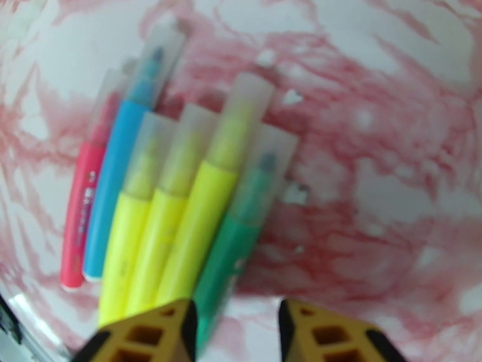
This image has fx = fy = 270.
- tool tip to the pink pen at [82, 209] along axis (cm): 3.9
- the blue pen at [111, 191] relative offset (hand frame) (cm): left 6.0, up 3.2 and forward 3.7
- depth of the green pen at [225, 254] (cm): 9.9
- end effector lateral offset to the green pen at [225, 254] (cm): left 0.8
- the pink pen at [82, 209] lateral offset from jaws (cm): left 8.1
